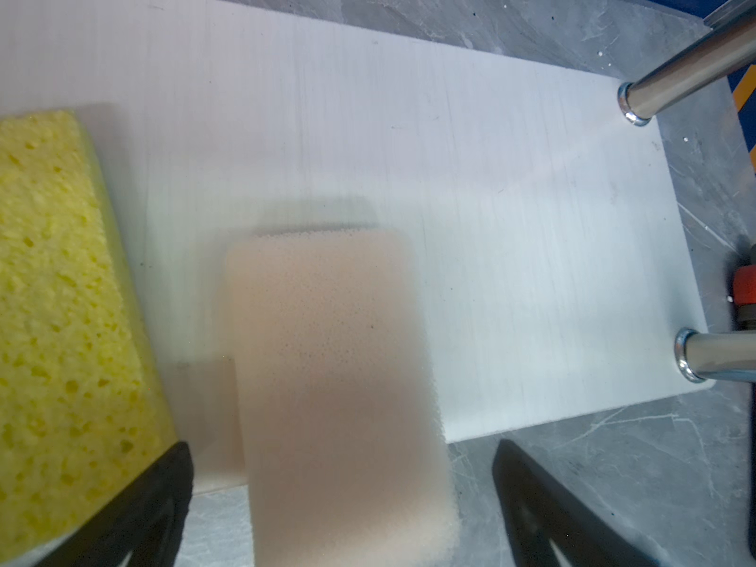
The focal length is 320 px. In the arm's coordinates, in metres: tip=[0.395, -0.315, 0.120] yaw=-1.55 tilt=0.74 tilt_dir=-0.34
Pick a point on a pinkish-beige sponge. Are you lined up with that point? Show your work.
Pinkish-beige sponge: at (333, 353)
Spot straight below the gripper: (335, 448)
Error right in the picture ~ -0.001 m
Error up in the picture ~ 0.029 m
Picture right, in the arm's axes = (cos(yaw), sin(yaw)) = (cos(-1.55), sin(-1.55)) = (0.021, -1.000)
Picture up, in the arm's axes = (-sin(yaw), cos(yaw)) = (1.000, 0.021)
Move = error right * picture right + error up * picture up = -0.001 * (0.021, -1.000) + 0.029 * (1.000, 0.021) = (0.029, 0.002) m
New position = tip + move = (0.395, -0.315) + (0.029, 0.002) = (0.424, -0.313) m
Length of the move = sqrt(0.029**2 + 0.002**2) = 0.029 m
Lined up (within 0.02 m)? 0.029 >= 0.02, so no
